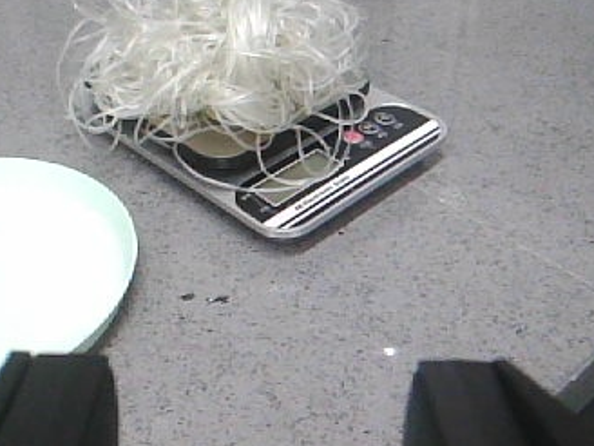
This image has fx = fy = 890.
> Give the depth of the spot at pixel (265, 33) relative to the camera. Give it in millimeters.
467 millimeters
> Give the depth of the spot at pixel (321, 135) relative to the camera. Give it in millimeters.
516 millimeters
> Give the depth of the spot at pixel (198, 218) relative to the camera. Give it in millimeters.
494 millimeters
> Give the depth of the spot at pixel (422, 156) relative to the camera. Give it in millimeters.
542 millimeters
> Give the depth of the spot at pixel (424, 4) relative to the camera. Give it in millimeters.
708 millimeters
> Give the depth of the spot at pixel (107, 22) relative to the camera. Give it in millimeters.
496 millimeters
